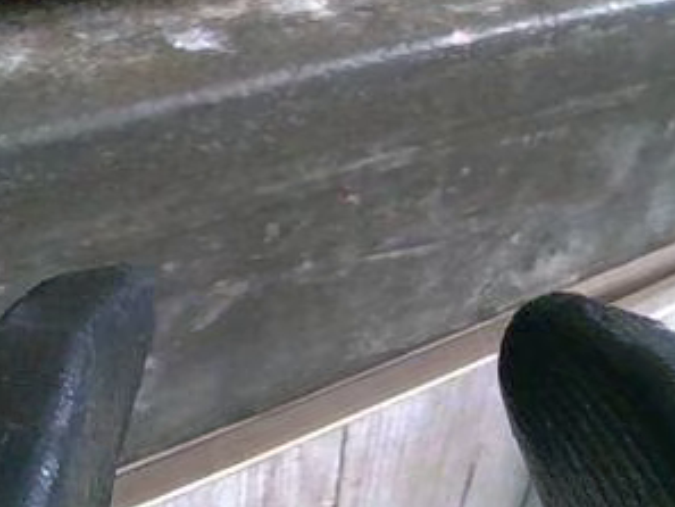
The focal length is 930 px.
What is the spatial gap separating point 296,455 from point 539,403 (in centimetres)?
12.2

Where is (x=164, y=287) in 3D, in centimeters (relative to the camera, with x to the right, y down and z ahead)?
(-2.9, 0.6, 15.3)

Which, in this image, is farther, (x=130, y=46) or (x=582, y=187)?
(x=582, y=187)

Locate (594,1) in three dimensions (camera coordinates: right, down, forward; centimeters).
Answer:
(5.0, -4.9, 18.3)

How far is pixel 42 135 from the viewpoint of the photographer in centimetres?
12.5

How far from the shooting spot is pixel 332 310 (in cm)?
18.4

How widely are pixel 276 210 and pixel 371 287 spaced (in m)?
0.037

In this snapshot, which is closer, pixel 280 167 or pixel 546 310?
pixel 546 310

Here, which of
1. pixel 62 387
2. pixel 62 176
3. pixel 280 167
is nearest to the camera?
pixel 62 387

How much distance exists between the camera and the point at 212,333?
16.7 centimetres

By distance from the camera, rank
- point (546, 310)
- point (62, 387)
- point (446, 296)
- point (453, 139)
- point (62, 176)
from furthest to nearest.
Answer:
1. point (446, 296)
2. point (453, 139)
3. point (62, 176)
4. point (546, 310)
5. point (62, 387)

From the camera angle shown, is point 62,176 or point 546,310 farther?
point 62,176

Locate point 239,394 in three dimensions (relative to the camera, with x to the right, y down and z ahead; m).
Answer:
(-0.020, 0.028, 0.183)

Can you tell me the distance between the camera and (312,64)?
14.8 cm

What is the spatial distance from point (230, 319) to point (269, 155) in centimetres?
3.4

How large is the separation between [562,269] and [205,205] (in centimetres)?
10.9

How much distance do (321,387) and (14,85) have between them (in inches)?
3.78

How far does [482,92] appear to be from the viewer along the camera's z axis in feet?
0.565

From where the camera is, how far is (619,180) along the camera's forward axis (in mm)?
218

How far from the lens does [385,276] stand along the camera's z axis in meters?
0.188

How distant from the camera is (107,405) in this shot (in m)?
0.081

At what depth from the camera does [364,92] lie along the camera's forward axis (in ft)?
0.509
